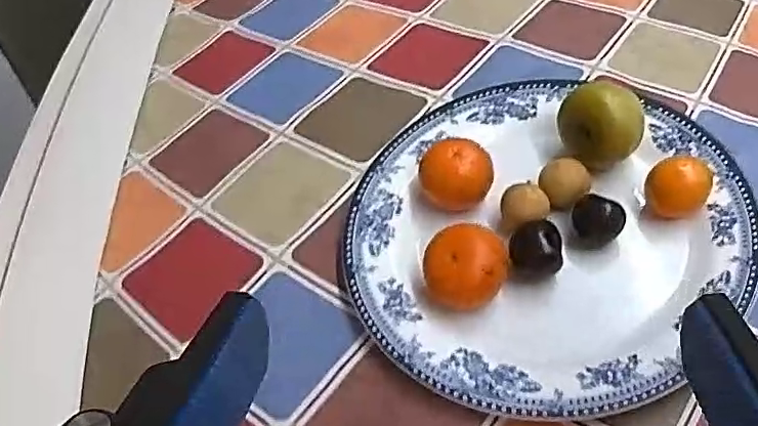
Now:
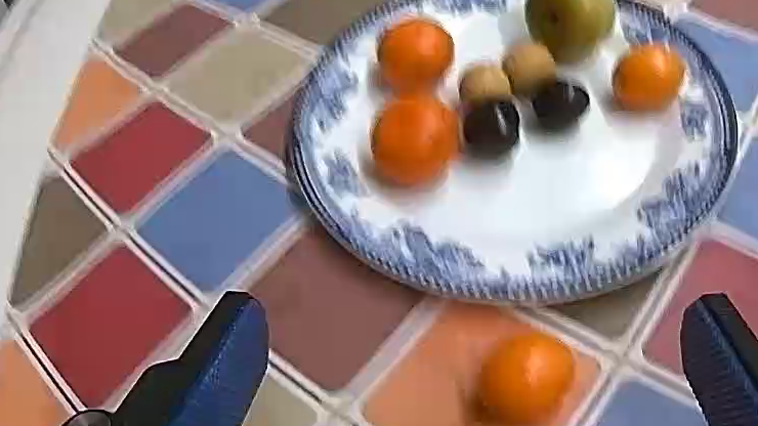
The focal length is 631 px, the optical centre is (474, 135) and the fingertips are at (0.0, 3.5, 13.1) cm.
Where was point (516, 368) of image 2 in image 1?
out of view
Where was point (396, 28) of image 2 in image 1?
[435, 146]
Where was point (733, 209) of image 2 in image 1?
out of view
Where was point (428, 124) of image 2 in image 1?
[479, 254]
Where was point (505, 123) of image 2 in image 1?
[548, 244]
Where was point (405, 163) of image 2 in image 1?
[458, 290]
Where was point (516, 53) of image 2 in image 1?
[553, 170]
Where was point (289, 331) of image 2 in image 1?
out of view
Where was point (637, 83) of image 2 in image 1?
[669, 194]
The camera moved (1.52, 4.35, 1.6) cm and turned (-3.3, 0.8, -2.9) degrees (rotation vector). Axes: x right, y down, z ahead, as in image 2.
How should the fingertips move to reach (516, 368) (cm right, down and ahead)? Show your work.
Same point in image 1: out of view, so can't triangulate
Depth ≈ 20.1 cm
Right of the camera ≈ 1.4 cm
Down from the camera ≈ 7.8 cm
Offset = (right, down, depth) - fingertips = (1.4, 7.8, 20.1) - (0.0, 3.5, 13.1) = (1.4, 4.3, 7.0) cm
Between the fingers? no
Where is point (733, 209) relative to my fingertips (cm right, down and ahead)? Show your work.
Same point in image 1: out of view, so can't triangulate
Depth ≈ 27.3 cm
Right of the camera ≈ 12.0 cm
Down from the camera ≈ 3.4 cm
Offset = (right, down, depth) - fingertips = (12.0, 3.4, 27.3) - (0.0, 3.5, 13.1) = (12.0, -0.1, 14.2) cm
Between the fingers? no
